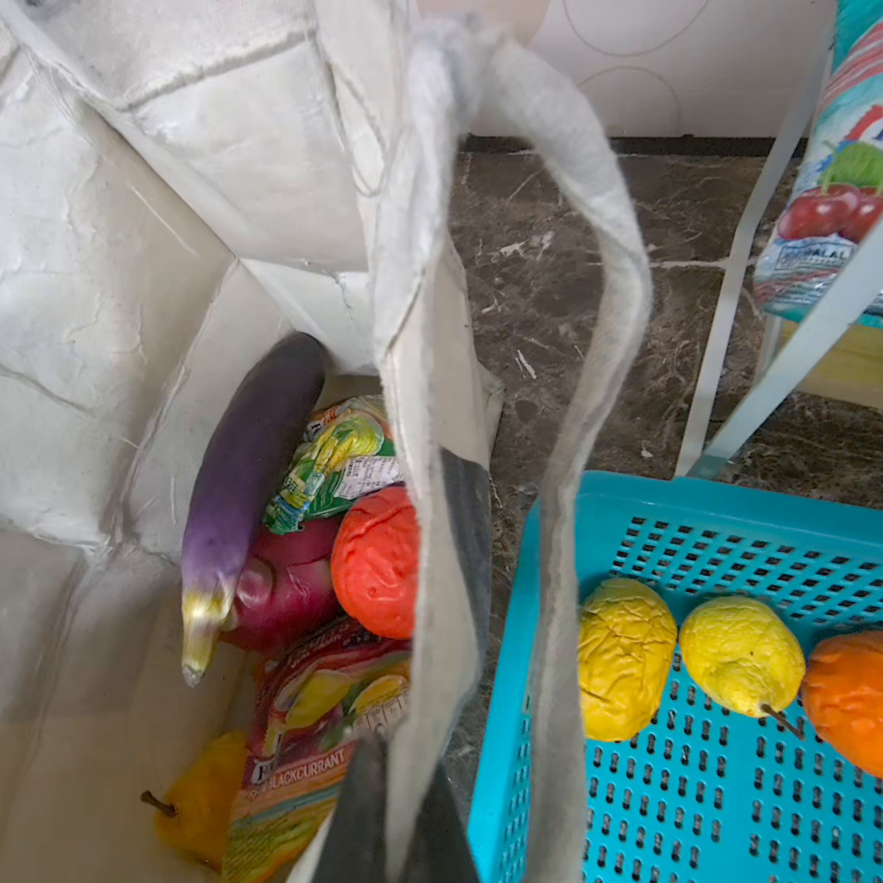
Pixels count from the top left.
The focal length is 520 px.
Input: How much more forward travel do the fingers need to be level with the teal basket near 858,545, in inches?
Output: About 4.6 in
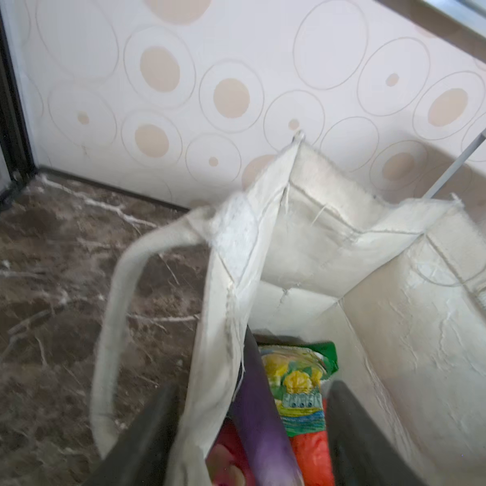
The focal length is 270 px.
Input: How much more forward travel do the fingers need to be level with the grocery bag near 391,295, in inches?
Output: About 5.7 in
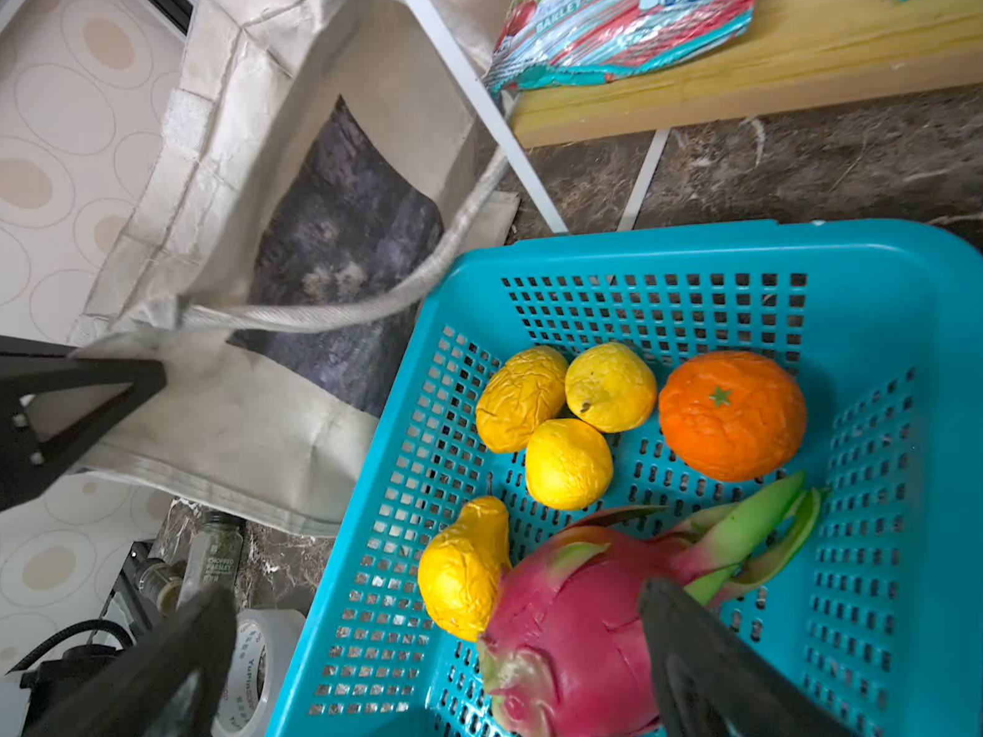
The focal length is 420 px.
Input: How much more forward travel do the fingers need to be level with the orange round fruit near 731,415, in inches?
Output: About 4.5 in
